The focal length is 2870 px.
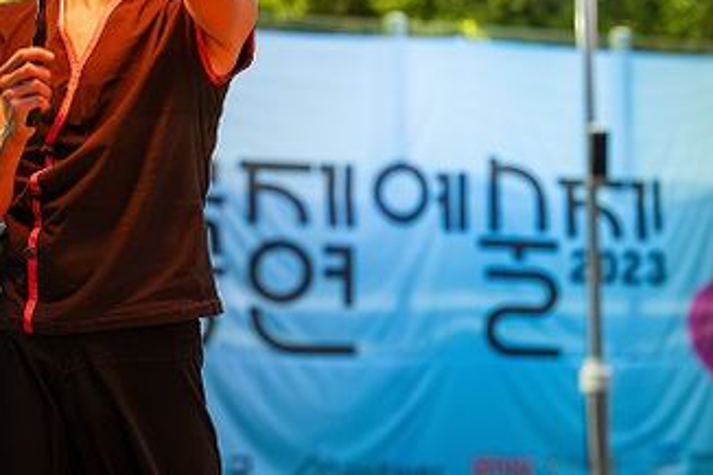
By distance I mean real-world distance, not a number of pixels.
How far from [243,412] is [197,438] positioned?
41.9 ft

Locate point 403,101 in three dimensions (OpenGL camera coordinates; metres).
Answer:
(0.28, 0.81, -17.26)

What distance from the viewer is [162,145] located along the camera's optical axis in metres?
3.84

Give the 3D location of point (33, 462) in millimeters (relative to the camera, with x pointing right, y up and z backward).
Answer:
(-424, -296, -3774)

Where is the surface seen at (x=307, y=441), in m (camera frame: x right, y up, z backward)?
(-0.29, -1.18, -16.80)

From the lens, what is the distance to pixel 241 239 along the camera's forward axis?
16.6 metres

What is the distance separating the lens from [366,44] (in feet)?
56.0

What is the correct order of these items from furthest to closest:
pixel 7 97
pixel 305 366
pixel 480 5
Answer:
pixel 480 5, pixel 305 366, pixel 7 97

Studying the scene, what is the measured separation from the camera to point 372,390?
1707cm

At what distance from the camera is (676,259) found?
18.1 m

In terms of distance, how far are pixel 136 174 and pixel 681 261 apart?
1445 cm

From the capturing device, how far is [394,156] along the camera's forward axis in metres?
17.2

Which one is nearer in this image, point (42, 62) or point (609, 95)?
point (42, 62)

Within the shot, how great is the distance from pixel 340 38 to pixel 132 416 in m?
13.3

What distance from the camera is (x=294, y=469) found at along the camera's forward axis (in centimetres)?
1676

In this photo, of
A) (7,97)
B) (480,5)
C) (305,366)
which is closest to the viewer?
(7,97)

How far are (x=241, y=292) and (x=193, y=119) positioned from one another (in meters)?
12.8

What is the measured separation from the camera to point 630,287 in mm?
17935

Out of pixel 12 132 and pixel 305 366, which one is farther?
pixel 305 366

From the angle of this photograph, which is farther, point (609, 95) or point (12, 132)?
point (609, 95)

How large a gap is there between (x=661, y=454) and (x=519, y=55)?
8.57 feet

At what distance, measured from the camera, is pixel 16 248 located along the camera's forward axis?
384cm

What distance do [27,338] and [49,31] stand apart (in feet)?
1.44
